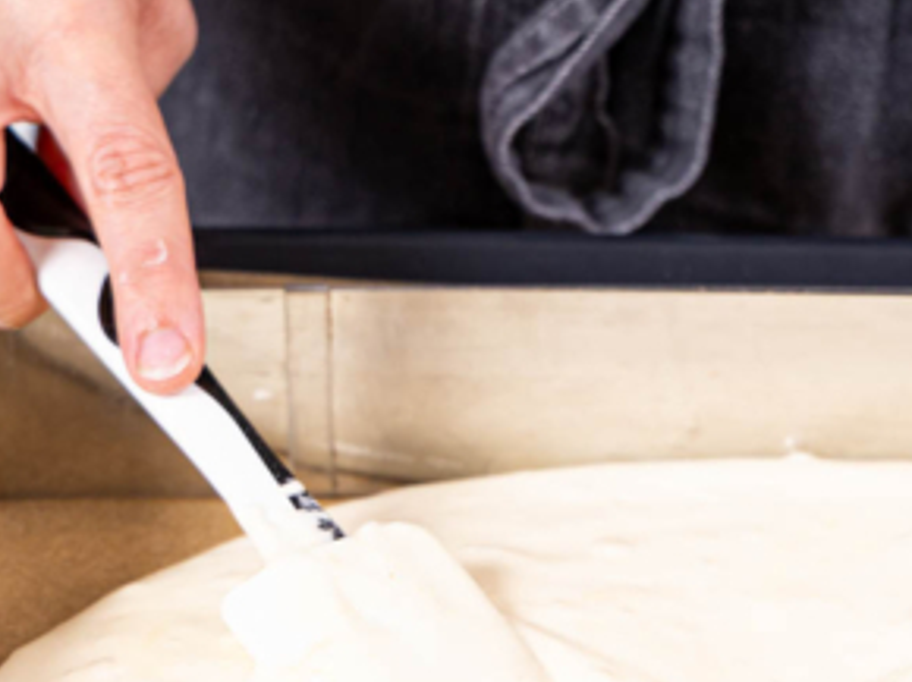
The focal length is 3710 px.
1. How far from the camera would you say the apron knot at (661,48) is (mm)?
855 millimetres.
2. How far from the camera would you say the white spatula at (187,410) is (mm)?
754 millimetres.
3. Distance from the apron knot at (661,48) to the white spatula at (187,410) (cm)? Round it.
16 centimetres.
